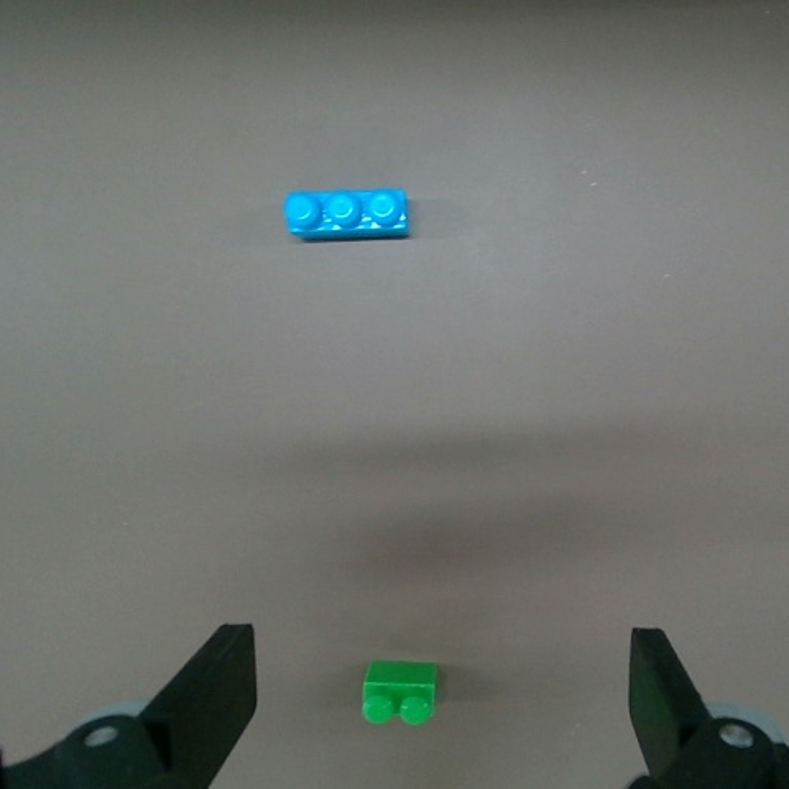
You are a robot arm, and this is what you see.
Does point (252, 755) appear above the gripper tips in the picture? no
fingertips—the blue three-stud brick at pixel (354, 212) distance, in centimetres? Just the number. 40.9
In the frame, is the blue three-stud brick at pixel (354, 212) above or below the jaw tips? above
